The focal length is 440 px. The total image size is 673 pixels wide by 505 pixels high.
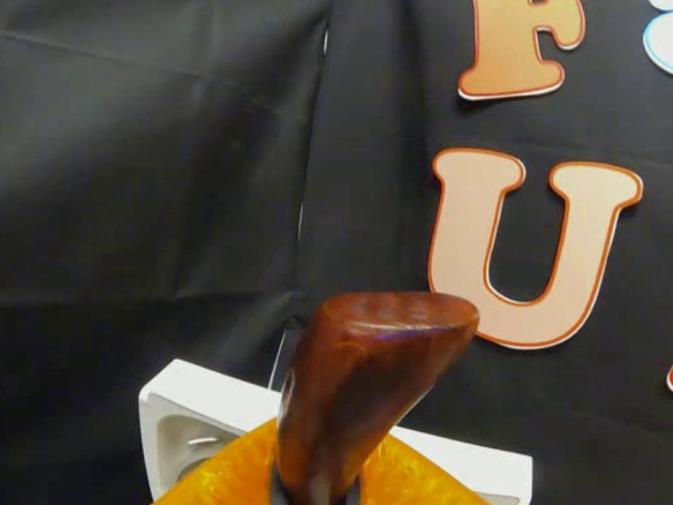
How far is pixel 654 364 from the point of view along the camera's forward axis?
43.3cm

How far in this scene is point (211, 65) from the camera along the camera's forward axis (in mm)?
648

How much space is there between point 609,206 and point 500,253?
0.171 m

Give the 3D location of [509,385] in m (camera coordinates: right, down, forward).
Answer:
(0.246, 0.216, 0.554)

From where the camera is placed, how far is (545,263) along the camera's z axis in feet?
1.759

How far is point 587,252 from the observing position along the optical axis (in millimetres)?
499

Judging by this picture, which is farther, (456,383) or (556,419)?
(456,383)

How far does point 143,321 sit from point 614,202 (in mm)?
782

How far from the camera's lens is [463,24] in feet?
2.026

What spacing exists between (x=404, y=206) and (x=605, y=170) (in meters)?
0.319

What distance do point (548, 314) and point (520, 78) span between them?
1.262 ft

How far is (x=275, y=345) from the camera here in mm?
833

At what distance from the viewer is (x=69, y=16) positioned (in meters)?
0.441

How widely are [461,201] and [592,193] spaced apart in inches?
7.57

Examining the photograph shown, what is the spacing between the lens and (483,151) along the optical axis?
594mm

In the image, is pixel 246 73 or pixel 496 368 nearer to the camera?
pixel 496 368

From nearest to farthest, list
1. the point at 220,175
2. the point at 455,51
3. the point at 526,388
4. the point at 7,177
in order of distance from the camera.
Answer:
1. the point at 7,177
2. the point at 526,388
3. the point at 455,51
4. the point at 220,175

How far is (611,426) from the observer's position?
45.8 centimetres

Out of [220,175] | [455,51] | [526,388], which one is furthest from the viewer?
[220,175]

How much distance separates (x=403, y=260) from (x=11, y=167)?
0.601 meters

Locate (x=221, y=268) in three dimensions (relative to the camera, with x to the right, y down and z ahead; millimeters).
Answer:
(-207, 35, 761)

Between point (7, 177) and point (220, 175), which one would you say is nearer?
point (7, 177)

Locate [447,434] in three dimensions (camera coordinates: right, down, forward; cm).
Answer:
(17.4, 32.0, 60.1)
